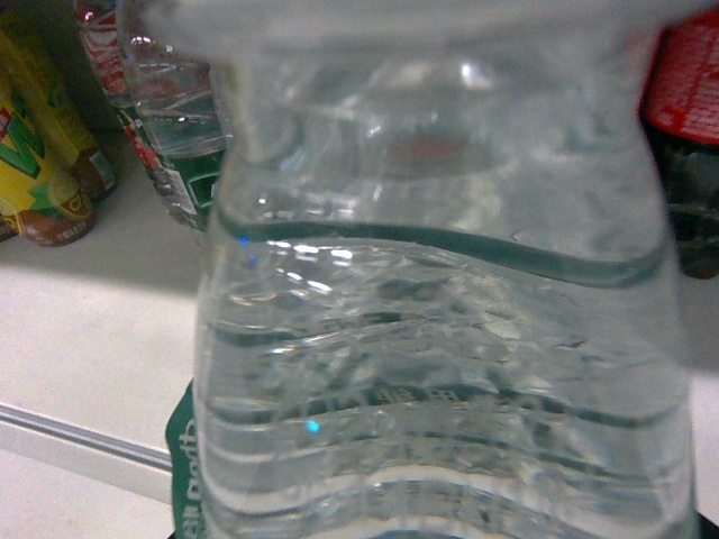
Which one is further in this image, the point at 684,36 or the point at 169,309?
the point at 169,309

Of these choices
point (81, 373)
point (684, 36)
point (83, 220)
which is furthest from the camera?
point (83, 220)

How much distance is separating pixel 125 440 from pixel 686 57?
356 mm

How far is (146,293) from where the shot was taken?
1.148 feet

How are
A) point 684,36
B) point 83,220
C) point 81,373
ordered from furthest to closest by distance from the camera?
point 83,220 > point 81,373 > point 684,36

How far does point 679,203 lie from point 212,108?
0.865 feet

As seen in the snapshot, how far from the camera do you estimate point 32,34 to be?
37.5 centimetres

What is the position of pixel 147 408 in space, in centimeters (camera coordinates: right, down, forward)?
(-13.3, 7.7, 27.2)

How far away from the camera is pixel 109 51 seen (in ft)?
1.021

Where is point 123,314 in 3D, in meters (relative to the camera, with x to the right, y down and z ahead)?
(-0.183, 0.026, 0.335)

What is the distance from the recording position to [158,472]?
249 millimetres

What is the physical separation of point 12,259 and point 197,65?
30.3cm

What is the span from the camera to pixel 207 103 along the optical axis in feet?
0.791

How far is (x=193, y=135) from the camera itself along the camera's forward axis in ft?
0.821

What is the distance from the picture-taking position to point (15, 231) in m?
0.430

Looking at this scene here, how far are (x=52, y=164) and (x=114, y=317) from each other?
0.156 metres

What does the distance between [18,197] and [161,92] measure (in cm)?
21.9

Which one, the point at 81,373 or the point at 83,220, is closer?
the point at 81,373

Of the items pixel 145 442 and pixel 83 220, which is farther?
pixel 83 220

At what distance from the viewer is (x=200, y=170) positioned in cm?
26.0

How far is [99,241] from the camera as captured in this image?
16.08 inches

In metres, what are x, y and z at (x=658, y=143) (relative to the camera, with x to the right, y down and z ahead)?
(0.158, -0.075, 0.242)

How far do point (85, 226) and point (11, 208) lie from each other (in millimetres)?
56
